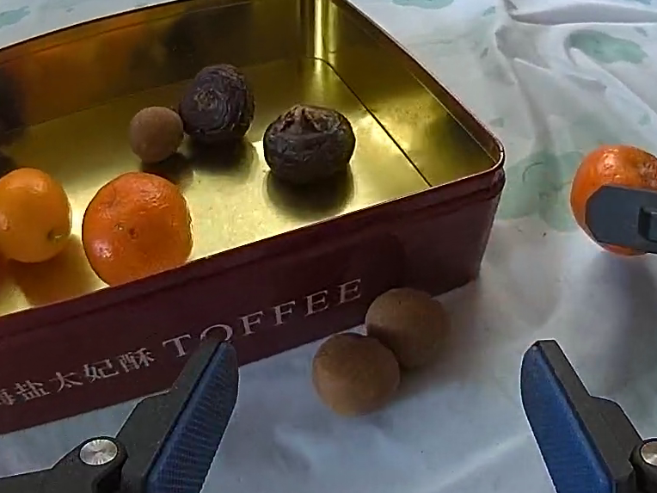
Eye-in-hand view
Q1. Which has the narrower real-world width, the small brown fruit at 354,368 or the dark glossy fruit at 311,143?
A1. small brown fruit

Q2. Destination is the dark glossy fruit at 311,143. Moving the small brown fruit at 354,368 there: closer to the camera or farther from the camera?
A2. farther

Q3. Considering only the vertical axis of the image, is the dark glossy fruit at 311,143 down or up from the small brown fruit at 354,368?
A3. up

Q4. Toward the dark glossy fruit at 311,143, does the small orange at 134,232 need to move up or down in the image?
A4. up

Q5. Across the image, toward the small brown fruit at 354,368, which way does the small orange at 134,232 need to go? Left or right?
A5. right

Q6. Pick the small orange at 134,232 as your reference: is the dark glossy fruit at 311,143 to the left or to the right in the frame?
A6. right

